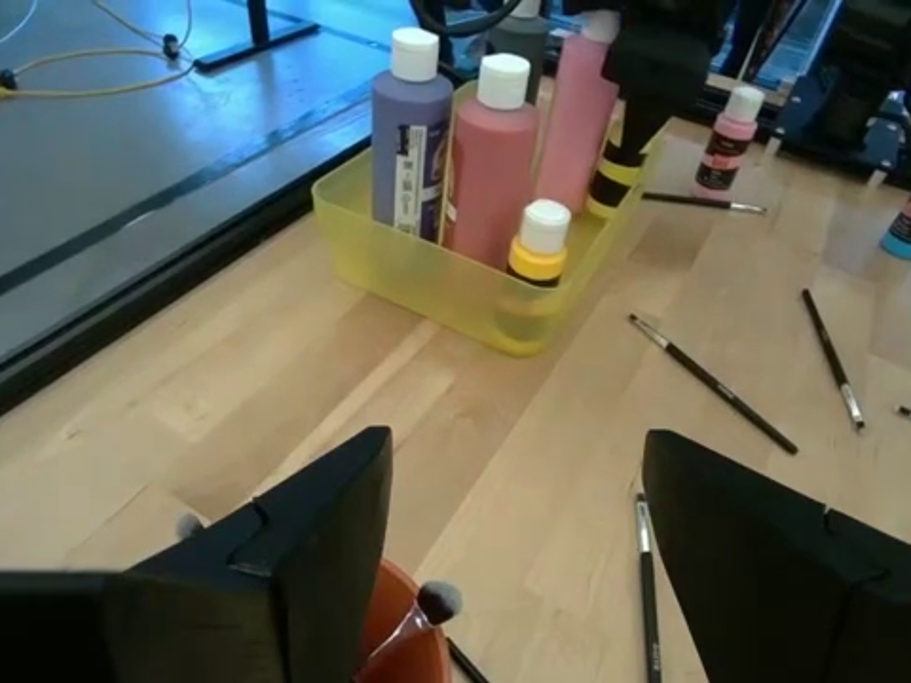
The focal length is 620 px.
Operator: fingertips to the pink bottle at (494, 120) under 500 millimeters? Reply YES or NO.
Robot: YES
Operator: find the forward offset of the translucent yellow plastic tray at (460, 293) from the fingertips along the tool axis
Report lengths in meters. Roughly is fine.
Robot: 0.28 meters
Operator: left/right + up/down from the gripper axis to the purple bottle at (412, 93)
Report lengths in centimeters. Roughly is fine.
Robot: left by 4 centimeters; up by 7 centimeters
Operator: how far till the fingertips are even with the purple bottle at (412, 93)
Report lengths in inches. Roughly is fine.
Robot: 11 inches
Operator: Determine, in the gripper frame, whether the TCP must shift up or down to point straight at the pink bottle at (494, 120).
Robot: up
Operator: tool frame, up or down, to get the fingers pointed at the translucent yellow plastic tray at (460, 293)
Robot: down
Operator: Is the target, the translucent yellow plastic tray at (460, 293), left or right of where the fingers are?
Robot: left
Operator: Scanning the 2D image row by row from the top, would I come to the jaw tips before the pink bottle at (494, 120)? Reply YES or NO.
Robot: NO
